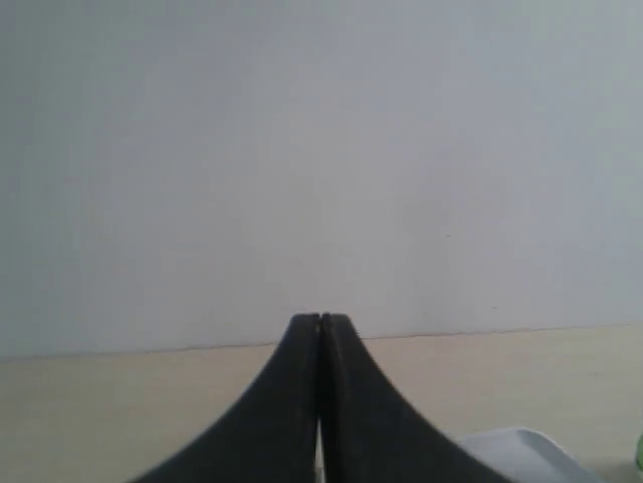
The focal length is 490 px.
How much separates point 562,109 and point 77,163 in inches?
26.29

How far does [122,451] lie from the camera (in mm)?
499

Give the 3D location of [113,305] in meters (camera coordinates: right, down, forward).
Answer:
(-0.272, 0.114, 0.657)

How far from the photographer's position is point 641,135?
2.538ft

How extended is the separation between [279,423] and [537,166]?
0.766m

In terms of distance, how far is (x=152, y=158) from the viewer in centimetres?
62.1

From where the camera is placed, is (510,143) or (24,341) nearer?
(24,341)

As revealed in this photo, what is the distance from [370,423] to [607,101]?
818 mm

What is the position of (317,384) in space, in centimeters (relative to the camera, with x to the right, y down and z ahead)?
(0.0, 3.2, 9.7)

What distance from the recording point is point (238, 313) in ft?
2.306

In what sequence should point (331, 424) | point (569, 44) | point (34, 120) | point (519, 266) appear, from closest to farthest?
point (331, 424)
point (34, 120)
point (569, 44)
point (519, 266)

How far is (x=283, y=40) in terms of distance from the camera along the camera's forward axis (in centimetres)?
62.2

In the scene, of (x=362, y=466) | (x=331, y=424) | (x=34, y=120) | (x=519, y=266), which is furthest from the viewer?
(x=519, y=266)

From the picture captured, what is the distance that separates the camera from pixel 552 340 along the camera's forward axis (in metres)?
0.794

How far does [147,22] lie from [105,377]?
0.436 meters

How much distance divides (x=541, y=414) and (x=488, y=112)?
402 mm

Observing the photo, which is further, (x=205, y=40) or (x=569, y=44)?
(x=569, y=44)

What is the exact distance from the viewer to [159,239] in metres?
0.649

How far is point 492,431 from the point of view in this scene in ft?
1.803

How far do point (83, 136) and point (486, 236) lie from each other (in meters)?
0.581

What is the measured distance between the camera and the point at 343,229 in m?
0.709

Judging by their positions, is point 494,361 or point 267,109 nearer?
point 267,109

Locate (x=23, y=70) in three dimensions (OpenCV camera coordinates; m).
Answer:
(-0.334, -0.167, 0.564)
